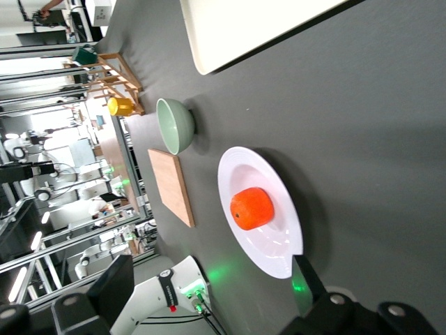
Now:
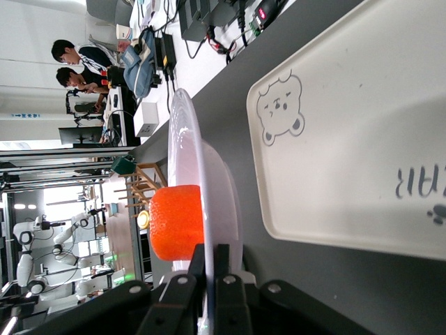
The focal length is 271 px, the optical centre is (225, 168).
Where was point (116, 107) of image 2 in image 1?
[74, 5]
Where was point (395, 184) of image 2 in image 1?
out of view
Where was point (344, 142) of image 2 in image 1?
out of view
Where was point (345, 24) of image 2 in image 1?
out of view
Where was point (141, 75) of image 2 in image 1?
out of view
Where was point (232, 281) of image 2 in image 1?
on the gripper
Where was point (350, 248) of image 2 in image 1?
[251, 58]
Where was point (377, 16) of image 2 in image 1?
out of view
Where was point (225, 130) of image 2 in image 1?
out of view
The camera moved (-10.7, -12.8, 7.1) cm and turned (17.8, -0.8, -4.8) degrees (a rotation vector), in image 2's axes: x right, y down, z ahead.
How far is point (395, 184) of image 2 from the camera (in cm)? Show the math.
Same point in image 1: out of view, so can't triangulate
Estimated depth ≈ 28.0 cm
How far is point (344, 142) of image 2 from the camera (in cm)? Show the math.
Same point in image 1: out of view, so can't triangulate
Estimated depth ≈ 33.1 cm
